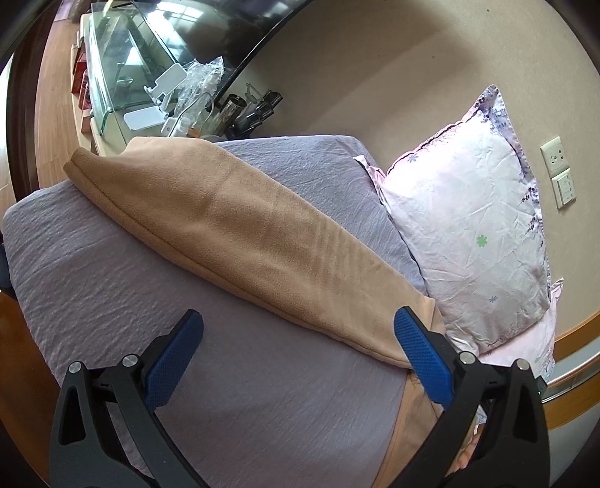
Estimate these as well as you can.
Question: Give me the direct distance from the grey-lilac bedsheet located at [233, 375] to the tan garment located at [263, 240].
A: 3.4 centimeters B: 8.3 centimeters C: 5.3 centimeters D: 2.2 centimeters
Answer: B: 8.3 centimeters

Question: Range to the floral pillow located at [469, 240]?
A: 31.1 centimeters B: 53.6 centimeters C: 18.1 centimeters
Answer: A: 31.1 centimeters

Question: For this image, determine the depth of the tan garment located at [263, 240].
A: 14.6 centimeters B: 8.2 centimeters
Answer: A: 14.6 centimeters

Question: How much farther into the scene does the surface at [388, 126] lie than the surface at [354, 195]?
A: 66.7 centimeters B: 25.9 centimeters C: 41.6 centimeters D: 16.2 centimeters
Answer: D: 16.2 centimeters

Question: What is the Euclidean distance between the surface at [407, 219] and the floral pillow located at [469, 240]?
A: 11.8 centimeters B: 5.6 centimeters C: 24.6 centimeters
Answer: A: 11.8 centimeters

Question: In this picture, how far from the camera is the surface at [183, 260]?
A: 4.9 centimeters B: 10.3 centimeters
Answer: B: 10.3 centimeters

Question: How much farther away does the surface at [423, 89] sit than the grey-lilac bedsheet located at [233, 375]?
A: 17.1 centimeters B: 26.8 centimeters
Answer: B: 26.8 centimeters

